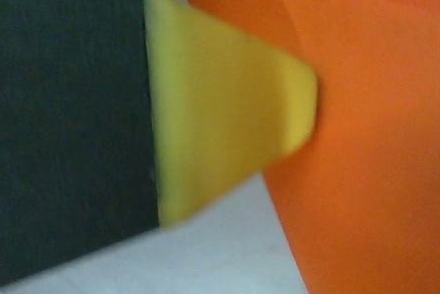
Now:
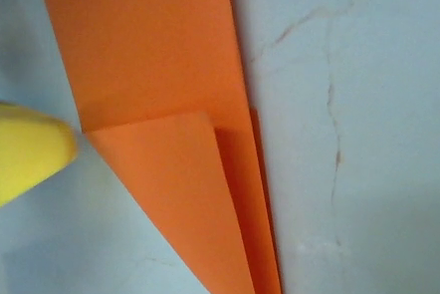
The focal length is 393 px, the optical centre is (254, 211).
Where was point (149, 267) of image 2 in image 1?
[272, 261]
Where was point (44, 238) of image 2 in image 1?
hidden
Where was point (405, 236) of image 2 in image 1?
out of view
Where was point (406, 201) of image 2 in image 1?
out of view
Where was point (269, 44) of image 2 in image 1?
out of view
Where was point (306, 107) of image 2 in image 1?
out of view
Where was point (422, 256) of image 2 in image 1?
out of view
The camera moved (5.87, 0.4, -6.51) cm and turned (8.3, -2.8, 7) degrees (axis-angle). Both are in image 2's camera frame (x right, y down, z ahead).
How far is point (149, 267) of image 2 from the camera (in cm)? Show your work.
In image 1: (272, 261)
Lens distortion: small
Corrected for the turn = (272, 261) rotated by (-8.3, 2.8, -7) degrees = (302, 317)
Parallax in x = 302 - 149 = 153 px
Pixels from centre = 302 - 254 = 48 px
Depth = (focal length · move right - pixels from centre · move ahead) / parallax = (393 · 5.87 - 48 · (-6.51)) / 153 = (2306.91 - (-312.48)) / 153 = 2619.39 / 153 = 17.1 cm
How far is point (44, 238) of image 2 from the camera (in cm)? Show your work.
In image 1: hidden, so can't triangulate
Depth by eye ≈ 23.3 cm
